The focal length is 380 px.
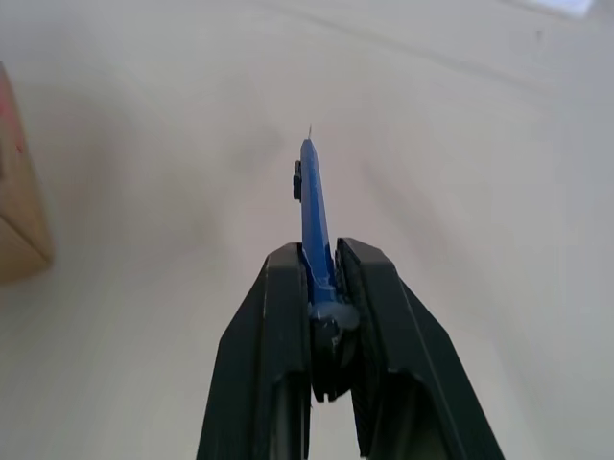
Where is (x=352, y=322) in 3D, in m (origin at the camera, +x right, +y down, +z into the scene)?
(0.010, 0.017, 0.068)

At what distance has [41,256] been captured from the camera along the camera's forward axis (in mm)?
173

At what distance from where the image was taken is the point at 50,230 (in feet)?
0.63

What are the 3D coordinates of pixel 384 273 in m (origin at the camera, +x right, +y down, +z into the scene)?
(0.017, 0.009, 0.074)

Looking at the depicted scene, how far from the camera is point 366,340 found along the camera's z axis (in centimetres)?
6.3

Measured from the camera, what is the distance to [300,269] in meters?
0.08

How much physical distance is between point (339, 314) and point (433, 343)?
0.02 m

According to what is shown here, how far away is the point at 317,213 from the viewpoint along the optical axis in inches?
3.99

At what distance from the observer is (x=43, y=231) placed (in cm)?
18.0

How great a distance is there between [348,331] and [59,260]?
0.17 m

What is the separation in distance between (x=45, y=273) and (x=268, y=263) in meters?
0.16

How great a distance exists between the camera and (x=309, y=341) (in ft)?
0.20

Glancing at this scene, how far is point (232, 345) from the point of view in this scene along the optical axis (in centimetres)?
6.3

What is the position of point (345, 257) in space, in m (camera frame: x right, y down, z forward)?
(0.011, 0.007, 0.086)

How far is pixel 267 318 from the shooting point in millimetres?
64
